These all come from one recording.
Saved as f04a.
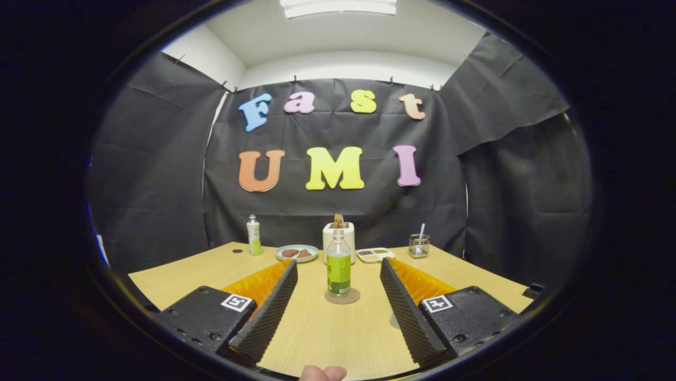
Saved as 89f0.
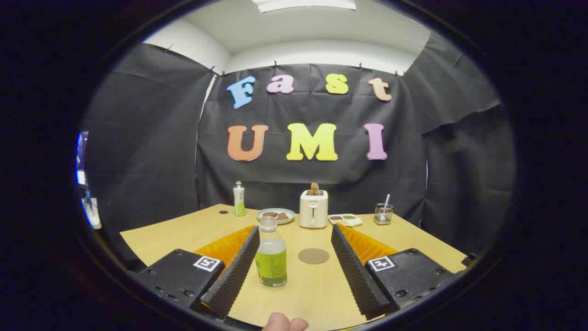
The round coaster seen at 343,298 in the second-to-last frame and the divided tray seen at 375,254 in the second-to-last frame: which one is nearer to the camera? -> It looks like the round coaster is nearer.
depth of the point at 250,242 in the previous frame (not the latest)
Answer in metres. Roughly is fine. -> I'd estimate 0.64 meters.
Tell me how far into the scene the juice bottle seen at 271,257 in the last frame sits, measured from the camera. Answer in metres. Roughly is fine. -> 0.19 meters.
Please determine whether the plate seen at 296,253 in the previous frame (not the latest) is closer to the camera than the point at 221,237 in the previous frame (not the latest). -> yes
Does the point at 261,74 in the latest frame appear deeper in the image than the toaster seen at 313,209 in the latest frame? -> yes
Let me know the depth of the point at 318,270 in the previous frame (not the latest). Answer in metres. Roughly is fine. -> Somewhere near 0.53 meters.
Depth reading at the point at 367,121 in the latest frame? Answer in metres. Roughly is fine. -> Maybe 0.91 meters.
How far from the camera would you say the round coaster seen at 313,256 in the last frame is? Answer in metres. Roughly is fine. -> 0.34 meters.
